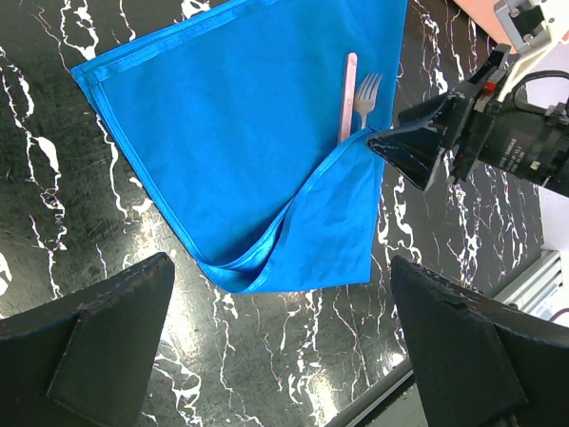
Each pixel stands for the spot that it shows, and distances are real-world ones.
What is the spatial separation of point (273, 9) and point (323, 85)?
0.092 meters

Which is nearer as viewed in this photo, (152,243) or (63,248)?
(63,248)

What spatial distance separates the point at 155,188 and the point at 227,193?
2.63 inches

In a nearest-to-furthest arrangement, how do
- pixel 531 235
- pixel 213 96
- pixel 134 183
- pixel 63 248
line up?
pixel 63 248
pixel 134 183
pixel 213 96
pixel 531 235

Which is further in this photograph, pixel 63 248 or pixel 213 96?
pixel 213 96

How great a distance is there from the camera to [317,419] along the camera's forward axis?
1.388 feet

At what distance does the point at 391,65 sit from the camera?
45.8 centimetres

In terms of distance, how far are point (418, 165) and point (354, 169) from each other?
0.320 feet

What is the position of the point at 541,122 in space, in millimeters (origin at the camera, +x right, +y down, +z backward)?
(201, -72, -285)

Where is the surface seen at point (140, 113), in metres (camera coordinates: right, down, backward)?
(-0.118, -0.082, -0.304)

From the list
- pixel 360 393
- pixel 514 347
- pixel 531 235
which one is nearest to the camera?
pixel 514 347

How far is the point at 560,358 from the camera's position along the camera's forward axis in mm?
59

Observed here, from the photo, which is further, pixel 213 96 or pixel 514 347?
pixel 213 96

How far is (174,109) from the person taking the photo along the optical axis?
320 millimetres

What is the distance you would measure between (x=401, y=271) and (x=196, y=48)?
0.922 ft

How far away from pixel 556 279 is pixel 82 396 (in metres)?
0.933

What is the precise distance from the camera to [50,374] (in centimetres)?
7.0

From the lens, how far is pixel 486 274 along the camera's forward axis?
2.019 feet

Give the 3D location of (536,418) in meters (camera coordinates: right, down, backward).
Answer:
(0.046, 0.038, -0.067)

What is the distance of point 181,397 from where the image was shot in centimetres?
33.4

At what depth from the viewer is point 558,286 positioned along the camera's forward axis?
30.55 inches

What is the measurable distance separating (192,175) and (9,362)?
28.0cm

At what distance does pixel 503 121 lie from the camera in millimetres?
292
